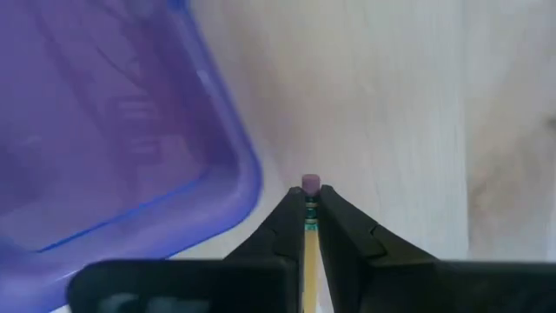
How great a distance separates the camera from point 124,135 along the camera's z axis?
0.121 m

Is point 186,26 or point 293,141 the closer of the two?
point 186,26

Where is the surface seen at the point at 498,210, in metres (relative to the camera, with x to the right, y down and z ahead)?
(0.121, 0.030, 0.153)

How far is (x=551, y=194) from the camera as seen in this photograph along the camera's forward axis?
0.496ft

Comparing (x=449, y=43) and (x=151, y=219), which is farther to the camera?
(x=151, y=219)

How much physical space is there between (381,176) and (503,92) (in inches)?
2.60

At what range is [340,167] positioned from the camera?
13.5 centimetres

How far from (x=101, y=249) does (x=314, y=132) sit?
123mm

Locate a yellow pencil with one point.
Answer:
(309, 248)

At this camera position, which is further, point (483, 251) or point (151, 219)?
point (483, 251)

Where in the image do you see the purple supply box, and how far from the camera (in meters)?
(130, 130), 0.120 meters

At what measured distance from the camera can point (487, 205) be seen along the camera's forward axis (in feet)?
0.496

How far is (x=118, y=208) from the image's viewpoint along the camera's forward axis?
134 millimetres

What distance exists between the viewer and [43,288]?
147 millimetres

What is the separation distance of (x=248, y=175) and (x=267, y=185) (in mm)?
12

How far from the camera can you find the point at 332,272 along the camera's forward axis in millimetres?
81

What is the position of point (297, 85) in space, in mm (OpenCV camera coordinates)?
(8, -30, 119)

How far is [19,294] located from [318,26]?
199mm

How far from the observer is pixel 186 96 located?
0.116 meters
